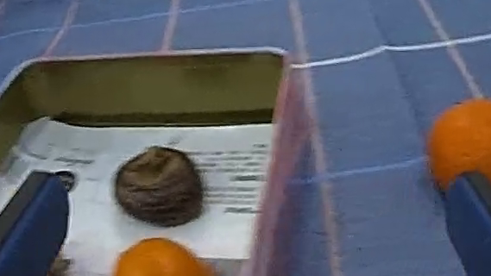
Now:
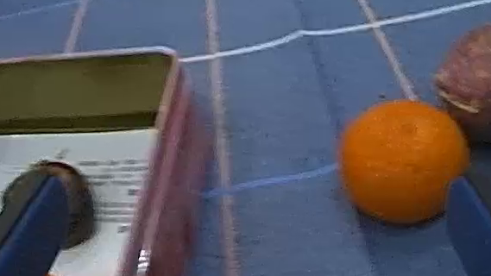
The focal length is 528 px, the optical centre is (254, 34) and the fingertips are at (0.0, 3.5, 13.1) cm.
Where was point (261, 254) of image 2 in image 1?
[358, 231]
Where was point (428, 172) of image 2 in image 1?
out of view
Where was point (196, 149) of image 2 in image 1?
[296, 142]
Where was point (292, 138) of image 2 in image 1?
[380, 135]
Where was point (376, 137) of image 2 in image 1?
[463, 127]
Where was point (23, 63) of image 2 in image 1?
[135, 58]
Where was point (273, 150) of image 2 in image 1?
[364, 145]
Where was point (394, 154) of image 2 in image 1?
[479, 141]
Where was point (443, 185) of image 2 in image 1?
out of view
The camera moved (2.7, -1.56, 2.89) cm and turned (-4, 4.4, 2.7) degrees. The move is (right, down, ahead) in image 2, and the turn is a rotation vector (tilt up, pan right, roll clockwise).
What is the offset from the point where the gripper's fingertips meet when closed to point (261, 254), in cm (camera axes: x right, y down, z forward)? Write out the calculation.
Match in image 1: (358, 231)
Lens distortion: large, but it has little effect on this depth
Without the rotation = (358, 231) rotated by (4, -4.4, -2.7) degrees = (323, 184)
Disparity in y = 184 − 254 = -70 px
Pixels from centre = 184 − 34 = 150 px
Depth = (focal length × move down − pixels from centre × move ahead) ÷ disparity = (528 × (-1.56) − 150 × 2.89) ÷ (-70) = (-823.68 − 433.5) ÷ (-70) = -1257.18 ÷ (-70) = 18.0 cm
Right of the camera ≈ 0.3 cm
Down from the camera ≈ 8.0 cm
Offset = (right, down, depth) − fingertips = (0.3, 8.0, 18.0) − (0.0, 3.5, 13.1) = (0.3, 4.5, 4.9) cm
Between the fingers? no
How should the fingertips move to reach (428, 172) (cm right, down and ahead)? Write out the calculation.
Match in image 1: out of view, so can't triangulate
Depth ≈ 16.4 cm
Right of the camera ≈ 5.8 cm
Down from the camera ≈ 4.6 cm
Offset = (right, down, depth) − fingertips = (5.8, 4.6, 16.4) − (0.0, 3.5, 13.1) = (5.8, 1.1, 3.3) cm
Between the fingers? no
